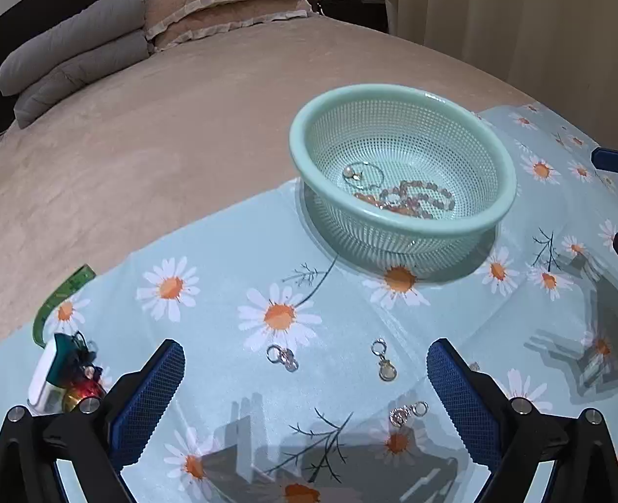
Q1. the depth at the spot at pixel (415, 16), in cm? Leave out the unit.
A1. 111.2

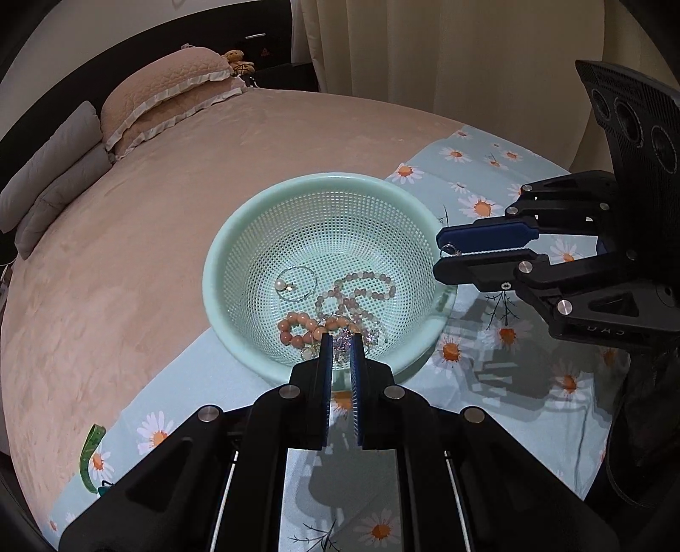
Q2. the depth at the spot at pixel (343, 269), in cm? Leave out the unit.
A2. 28.4

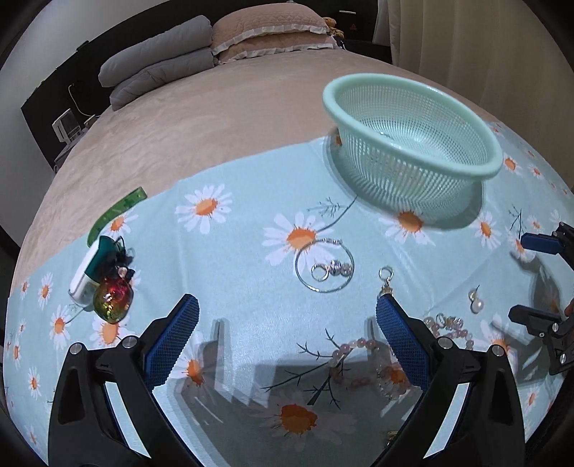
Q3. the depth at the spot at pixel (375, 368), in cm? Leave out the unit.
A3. 11.8

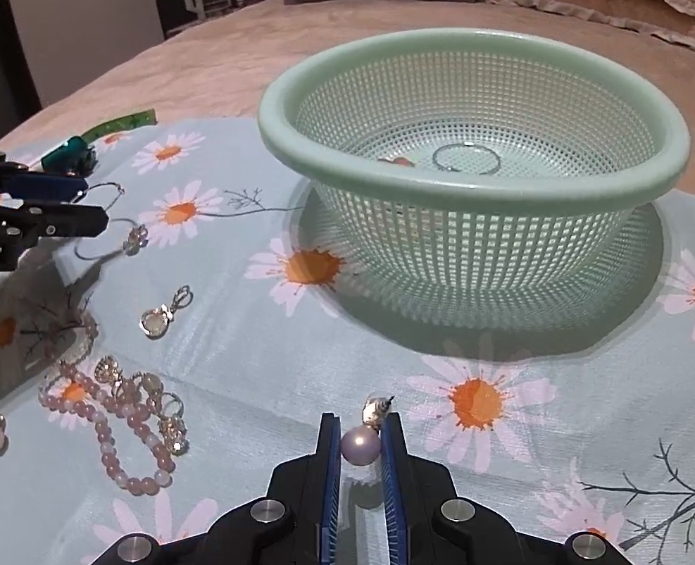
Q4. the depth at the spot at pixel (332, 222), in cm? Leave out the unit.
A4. 24.0

